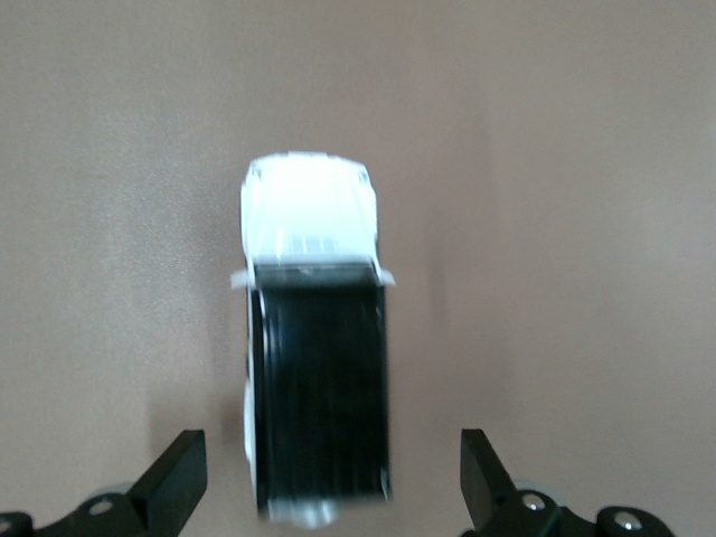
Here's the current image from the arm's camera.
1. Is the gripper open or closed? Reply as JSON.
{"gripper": "open"}
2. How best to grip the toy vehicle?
Gently by both sides of its body, avoiding the mirrors.
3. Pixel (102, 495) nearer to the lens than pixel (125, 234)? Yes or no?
yes
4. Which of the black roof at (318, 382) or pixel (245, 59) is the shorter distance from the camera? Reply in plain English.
The black roof at (318, 382) is nearer the lens.
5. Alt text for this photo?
A white toy vehicle with a black top, seen from above between two black gripper fingers on a plain beige-grey surface.
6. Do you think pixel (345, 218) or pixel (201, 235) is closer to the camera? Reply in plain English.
Pixel (345, 218) is closer to the camera.
